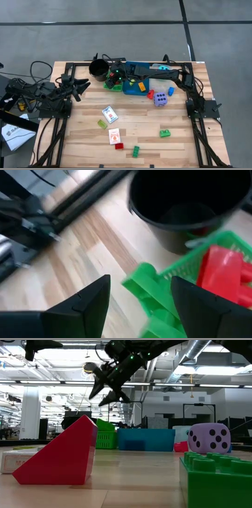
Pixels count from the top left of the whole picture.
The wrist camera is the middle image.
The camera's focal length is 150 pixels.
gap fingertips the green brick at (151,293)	73 mm
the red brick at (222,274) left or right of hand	right
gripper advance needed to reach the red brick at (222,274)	57 mm
